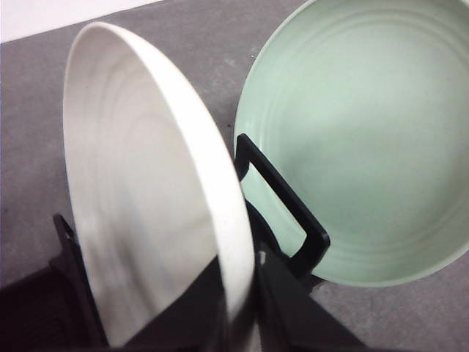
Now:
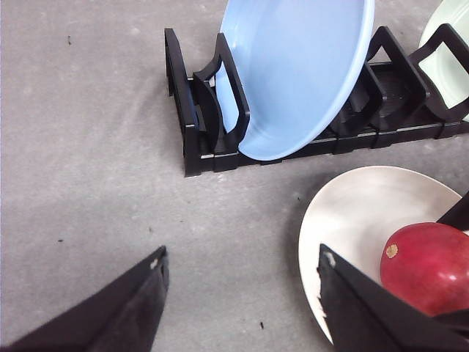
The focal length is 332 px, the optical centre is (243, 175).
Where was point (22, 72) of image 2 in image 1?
out of view
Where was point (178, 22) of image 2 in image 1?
out of view
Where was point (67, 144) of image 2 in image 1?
out of view
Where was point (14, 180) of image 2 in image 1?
out of view
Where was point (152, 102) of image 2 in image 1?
out of view
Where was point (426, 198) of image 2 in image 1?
out of view
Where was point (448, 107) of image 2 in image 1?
[291, 253]
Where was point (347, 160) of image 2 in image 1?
out of view
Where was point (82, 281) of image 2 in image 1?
out of view
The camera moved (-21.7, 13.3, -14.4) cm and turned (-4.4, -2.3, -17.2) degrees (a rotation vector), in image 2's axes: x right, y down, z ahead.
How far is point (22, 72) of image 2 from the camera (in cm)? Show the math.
Same point in image 1: out of view, so can't triangulate
Depth ~ 36.8 cm
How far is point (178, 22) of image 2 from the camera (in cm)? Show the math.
Same point in image 1: out of view, so can't triangulate
Depth ~ 44.9 cm
